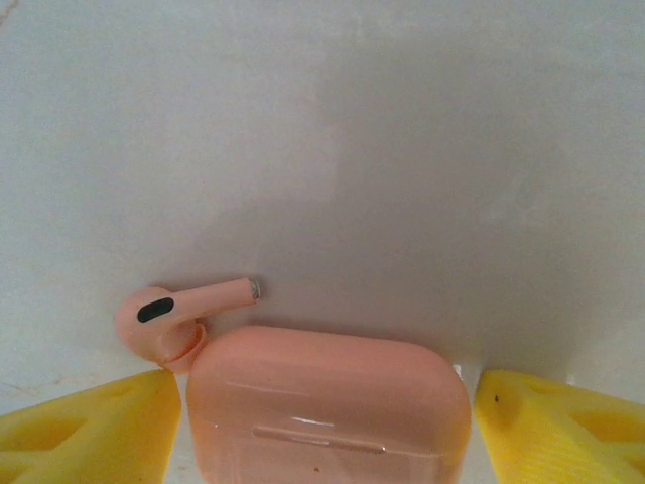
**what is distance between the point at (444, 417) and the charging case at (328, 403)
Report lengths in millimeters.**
about 22 mm

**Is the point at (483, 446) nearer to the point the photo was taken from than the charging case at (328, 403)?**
no

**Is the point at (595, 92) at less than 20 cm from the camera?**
yes

